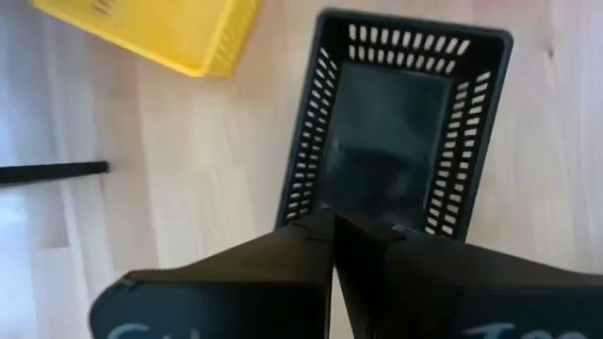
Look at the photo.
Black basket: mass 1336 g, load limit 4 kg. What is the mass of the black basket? The black basket has a mass of 1336 g.
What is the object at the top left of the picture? A yellow plastic container
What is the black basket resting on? A light wooden surface
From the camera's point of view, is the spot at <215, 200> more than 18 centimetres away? yep
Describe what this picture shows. A gripper is above an empty black plastic basket on a light wooden surface, with part of a yellow container and a thin dark rod also in view.
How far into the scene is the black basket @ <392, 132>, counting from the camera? Around 23.0 centimetres.
